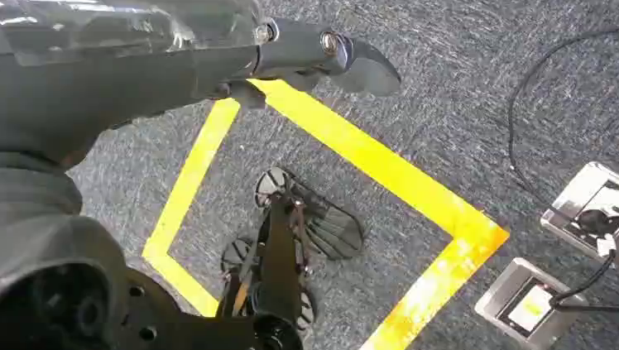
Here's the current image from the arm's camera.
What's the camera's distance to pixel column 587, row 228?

42 cm.

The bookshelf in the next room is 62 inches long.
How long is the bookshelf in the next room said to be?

The bookshelf in the next room is 62 inches long.

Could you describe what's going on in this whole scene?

The camera looks down past dark robotic parts, including a hand-like piece at the upper left, toward a grey carpeted floor. Bright yellow strips form an angular outline around what look like the robot's black feet. Off to the right, two metal-framed floor fittings have black cords running to them.

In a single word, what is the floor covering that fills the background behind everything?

Carpet

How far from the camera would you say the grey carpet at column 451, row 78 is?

46 cm.

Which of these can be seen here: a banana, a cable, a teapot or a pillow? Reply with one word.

Cable

